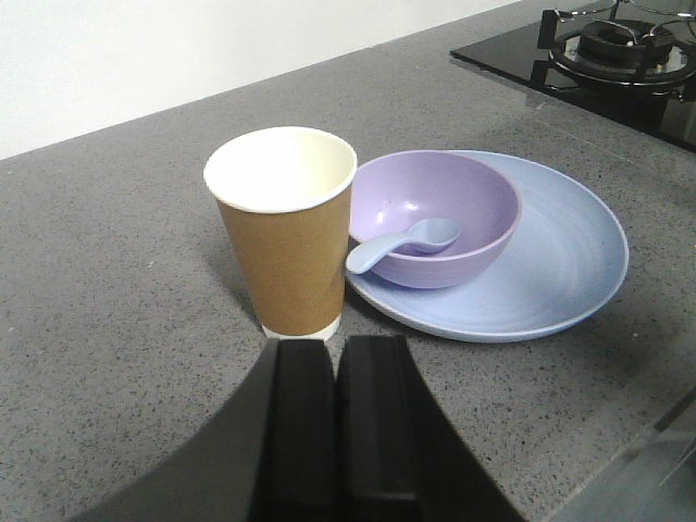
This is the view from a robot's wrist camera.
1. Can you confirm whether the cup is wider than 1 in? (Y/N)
Y
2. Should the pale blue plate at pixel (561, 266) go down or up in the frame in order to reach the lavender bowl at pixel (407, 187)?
Up
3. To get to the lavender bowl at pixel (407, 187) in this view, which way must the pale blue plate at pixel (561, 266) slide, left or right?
Left
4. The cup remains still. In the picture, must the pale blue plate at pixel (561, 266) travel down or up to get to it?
Up
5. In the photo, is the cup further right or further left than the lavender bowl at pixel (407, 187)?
Left
